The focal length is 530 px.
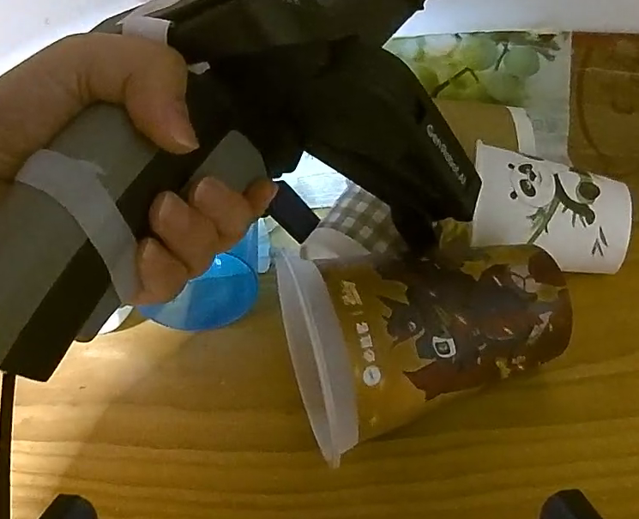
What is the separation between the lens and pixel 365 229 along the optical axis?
25.5 cm

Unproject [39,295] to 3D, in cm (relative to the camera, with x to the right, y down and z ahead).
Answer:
(-6.4, 0.6, 11.0)

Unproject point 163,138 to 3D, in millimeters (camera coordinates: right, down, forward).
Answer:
(-40, -32, 131)

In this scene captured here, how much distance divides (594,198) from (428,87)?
14.7 centimetres

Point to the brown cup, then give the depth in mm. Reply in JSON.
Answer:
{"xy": [434, 339], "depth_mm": 186}

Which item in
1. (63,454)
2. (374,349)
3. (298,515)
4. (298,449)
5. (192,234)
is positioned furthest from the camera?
(63,454)

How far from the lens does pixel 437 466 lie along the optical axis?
0.685 feet

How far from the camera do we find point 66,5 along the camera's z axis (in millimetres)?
317

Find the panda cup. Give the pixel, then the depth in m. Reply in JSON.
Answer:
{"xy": [554, 206], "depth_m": 0.243}

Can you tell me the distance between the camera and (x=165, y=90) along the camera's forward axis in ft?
0.424

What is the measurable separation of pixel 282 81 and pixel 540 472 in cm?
17.9

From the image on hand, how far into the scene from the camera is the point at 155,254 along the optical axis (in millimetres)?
139

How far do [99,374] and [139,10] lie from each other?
22.4 centimetres

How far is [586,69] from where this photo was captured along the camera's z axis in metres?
0.317

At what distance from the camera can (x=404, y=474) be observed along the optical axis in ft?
0.688

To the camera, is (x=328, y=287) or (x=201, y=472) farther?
(x=201, y=472)

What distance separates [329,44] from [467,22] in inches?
8.25

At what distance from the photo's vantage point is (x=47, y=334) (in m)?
0.112

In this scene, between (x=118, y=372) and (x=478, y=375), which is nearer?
(x=478, y=375)
